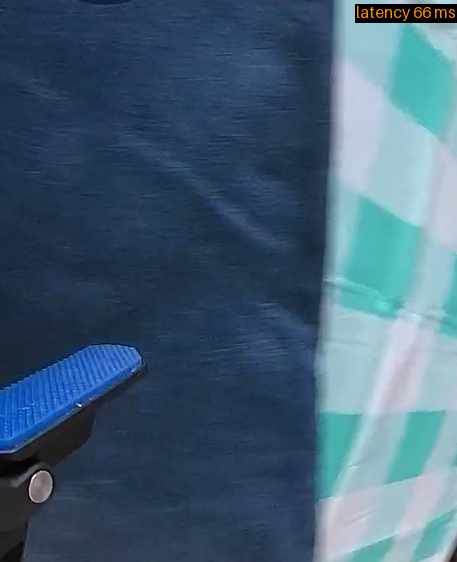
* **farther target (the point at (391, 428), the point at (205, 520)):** the point at (391, 428)
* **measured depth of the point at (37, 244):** 145 millimeters
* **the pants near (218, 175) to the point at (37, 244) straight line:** 72 millimeters
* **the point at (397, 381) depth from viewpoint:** 293 millimeters
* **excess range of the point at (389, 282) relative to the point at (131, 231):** 107 millimeters
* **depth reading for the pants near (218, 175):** 176 millimeters
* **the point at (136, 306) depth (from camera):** 167 millimeters
